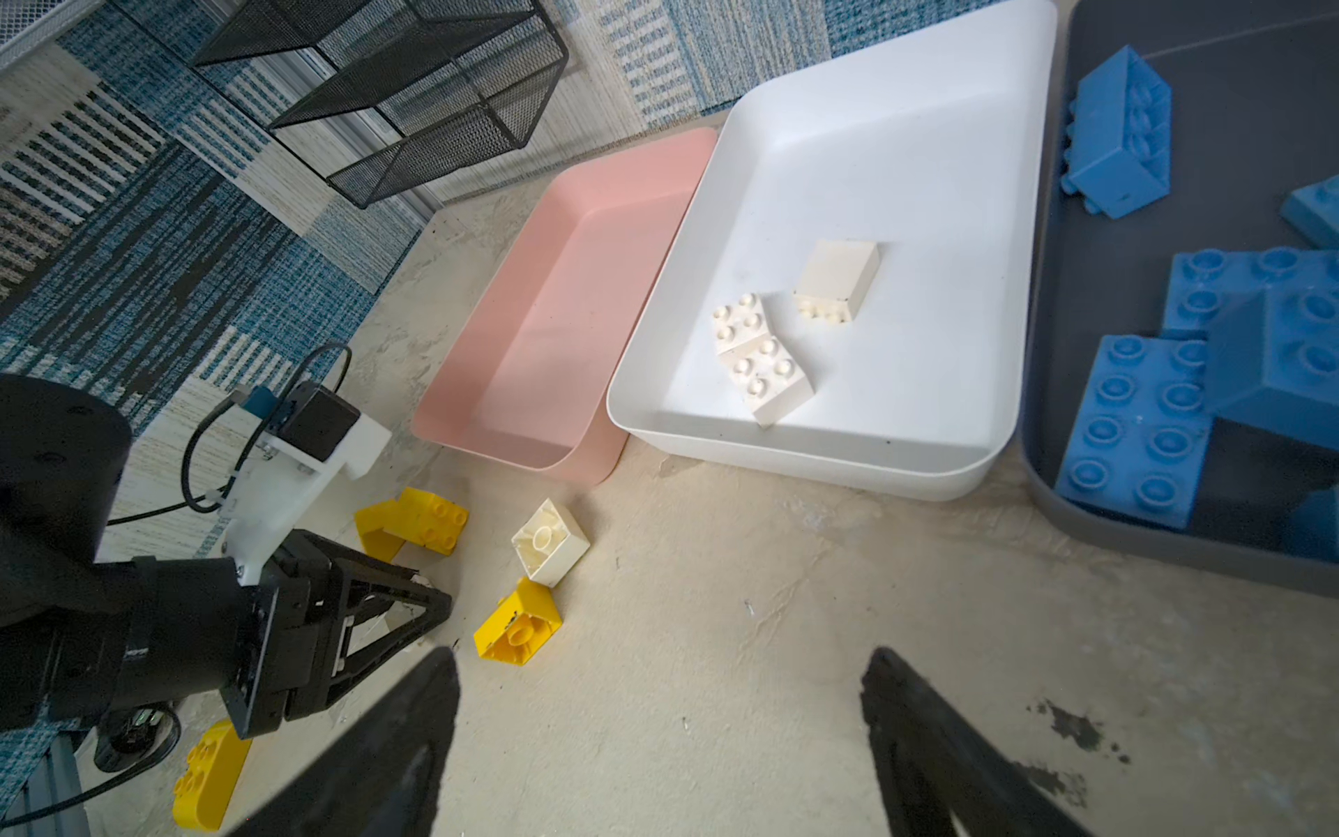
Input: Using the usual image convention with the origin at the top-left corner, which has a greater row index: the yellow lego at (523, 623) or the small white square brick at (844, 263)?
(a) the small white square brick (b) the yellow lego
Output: b
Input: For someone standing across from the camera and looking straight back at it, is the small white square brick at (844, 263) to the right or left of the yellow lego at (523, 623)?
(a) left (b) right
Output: a
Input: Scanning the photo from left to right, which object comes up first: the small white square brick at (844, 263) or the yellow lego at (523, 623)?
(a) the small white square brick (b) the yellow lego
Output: b
